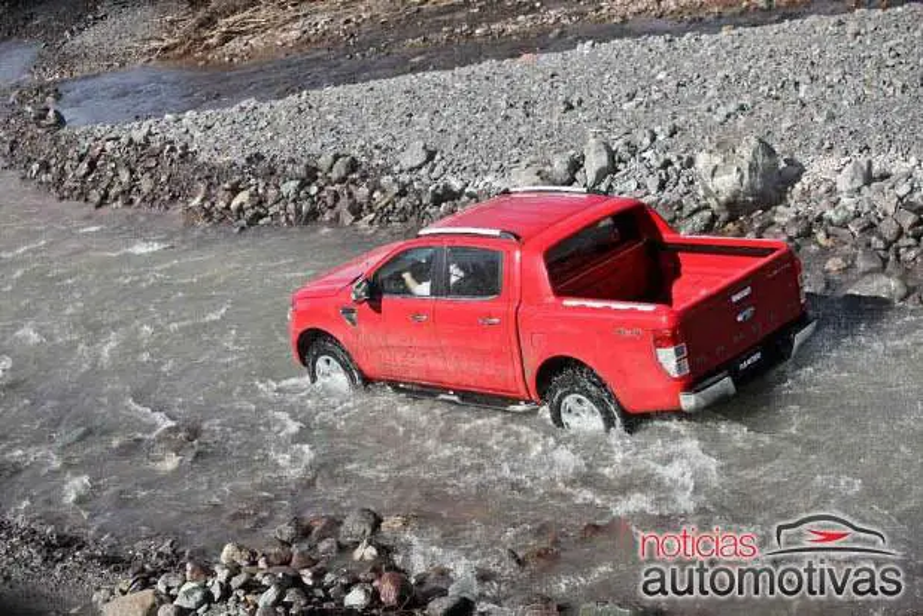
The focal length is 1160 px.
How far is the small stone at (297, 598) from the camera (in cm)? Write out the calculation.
Edge pixels: (285, 591), (308, 603)
Physical size ≈ 17.8 cm
Size in the image = √((308 − 285)² + (603 − 591)²) = 26 px
Distance from the camera = focal length × physical size ÷ size in the image = 1160 × 17.8 ÷ 26 = 794.2 cm
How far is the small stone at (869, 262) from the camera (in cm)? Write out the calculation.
Edge pixels: (855, 262), (884, 262)
Physical size ≈ 31.3 cm
Size in the image = 884 − 855 = 29 px
Distance from the camera = focal length × physical size ÷ size in the image = 1160 × 31.3 ÷ 29 = 1252.0 cm
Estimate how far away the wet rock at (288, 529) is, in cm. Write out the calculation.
Edge pixels: (275, 539), (304, 521)
Physical size ≈ 27.1 cm
Size in the image = √((304 − 275)² + (539 − 521)²) = 34 px
Distance from the camera = focal length × physical size ÷ size in the image = 1160 × 27.1 ÷ 34 = 924.6 cm
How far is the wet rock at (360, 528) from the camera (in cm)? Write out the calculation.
Edge pixels: (340, 526), (380, 525)
Physical size ≈ 31.8 cm
Size in the image = √((380 − 340)² + (526 − 525)²) = 40 px
Distance from the camera = focal length × physical size ÷ size in the image = 1160 × 31.8 ÷ 40 = 922.2 cm
